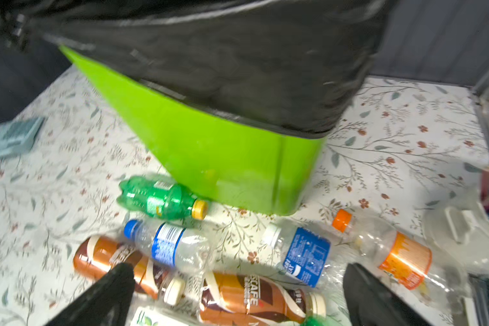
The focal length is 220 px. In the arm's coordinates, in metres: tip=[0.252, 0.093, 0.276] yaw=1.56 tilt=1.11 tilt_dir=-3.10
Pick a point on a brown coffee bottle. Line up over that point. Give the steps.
Brown coffee bottle: pixel (252, 298)
Where the gripper would land: (255, 304)
Error right in the picture: about -0.004 m
Error up in the picture: about 0.007 m
Picture right, in the arm's axes = (cos(yaw), sin(yaw)) = (cos(1.56), sin(1.56)) = (0.011, 1.000)
Picture up, in the arm's axes = (-sin(yaw), cos(yaw)) = (-1.000, 0.011)
Move = error right * picture right + error up * picture up = -0.004 * (0.011, 1.000) + 0.007 * (-1.000, 0.011) = (-0.007, -0.004) m
Target = tip + move = (0.252, 0.093) + (-0.007, -0.004) = (0.245, 0.089) m
Length of the move = sqrt((-0.007)^2 + (-0.004)^2) = 0.008 m
Lined up to begin with (within 0.02 m)? 0.008 < 0.02, so yes
